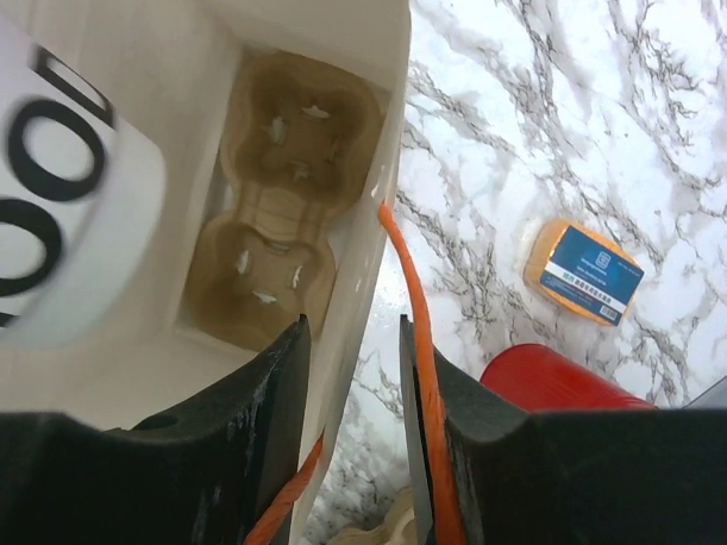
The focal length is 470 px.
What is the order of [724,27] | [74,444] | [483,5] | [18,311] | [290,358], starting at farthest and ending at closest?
[724,27] → [483,5] → [290,358] → [18,311] → [74,444]

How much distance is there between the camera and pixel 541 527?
0.039m

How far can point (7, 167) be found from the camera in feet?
0.267

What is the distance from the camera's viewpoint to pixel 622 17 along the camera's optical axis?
0.437 metres

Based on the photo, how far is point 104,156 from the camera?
0.096 meters

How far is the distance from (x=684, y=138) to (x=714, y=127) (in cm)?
3.8

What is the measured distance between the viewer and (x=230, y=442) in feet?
0.230

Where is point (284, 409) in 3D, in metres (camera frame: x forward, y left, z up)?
(0.110, 0.018, -0.032)

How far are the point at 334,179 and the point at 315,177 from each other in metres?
0.014

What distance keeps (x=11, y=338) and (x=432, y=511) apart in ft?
0.300

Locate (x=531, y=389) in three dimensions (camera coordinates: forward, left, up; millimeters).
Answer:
(405, -147, -102)

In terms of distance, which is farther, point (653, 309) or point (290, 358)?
point (653, 309)

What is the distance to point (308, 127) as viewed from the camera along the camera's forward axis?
33.2cm

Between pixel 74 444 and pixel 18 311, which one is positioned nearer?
pixel 74 444

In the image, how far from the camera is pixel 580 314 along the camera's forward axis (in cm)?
48.1

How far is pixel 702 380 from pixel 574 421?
2.066ft

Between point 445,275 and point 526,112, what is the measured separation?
0.562 feet

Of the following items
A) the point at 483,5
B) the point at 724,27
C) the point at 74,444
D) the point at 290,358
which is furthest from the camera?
the point at 724,27

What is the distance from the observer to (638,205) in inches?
18.61

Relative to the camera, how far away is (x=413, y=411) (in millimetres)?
116

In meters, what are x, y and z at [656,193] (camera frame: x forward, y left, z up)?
(0.474, -0.304, 0.082)

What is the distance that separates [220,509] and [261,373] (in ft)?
0.118

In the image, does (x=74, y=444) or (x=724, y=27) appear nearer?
(x=74, y=444)
